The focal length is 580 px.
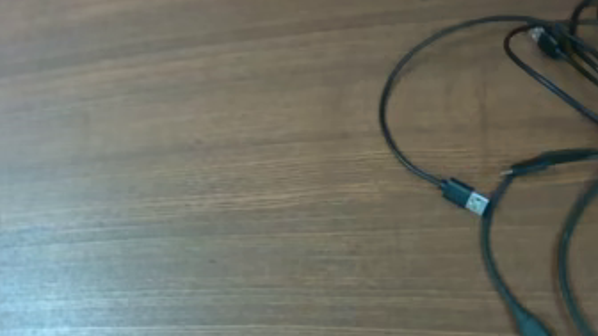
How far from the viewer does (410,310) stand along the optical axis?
0.36 metres

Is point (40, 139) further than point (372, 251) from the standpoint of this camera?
Yes

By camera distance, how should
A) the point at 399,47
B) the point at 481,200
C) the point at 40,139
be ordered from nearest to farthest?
the point at 481,200
the point at 399,47
the point at 40,139

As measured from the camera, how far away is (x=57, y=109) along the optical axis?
1.613 feet

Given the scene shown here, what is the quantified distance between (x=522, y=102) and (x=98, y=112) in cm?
33.2

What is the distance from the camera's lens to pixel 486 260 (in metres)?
0.36

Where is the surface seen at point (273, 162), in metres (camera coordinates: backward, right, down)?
(-0.427, -0.019, -0.004)

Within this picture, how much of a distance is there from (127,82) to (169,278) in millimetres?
181

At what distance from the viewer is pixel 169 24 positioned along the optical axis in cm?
51.0

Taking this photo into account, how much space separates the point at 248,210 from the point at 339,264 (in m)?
0.08

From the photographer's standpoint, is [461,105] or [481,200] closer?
[481,200]

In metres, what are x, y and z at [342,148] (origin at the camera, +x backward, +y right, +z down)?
(-0.422, 0.032, -0.014)

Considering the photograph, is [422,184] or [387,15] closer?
[422,184]

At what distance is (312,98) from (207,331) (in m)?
0.19

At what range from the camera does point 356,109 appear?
0.43m

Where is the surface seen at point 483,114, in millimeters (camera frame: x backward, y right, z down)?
(-412, 130, -37)

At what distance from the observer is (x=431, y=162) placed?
403mm

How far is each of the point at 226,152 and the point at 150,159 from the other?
2.46 inches

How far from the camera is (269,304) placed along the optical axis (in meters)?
0.38

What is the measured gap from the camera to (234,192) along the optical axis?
423 mm

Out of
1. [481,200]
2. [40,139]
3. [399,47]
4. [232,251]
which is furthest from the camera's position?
[40,139]

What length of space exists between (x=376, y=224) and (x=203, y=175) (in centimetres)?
13.6

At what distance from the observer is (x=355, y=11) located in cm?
47.6
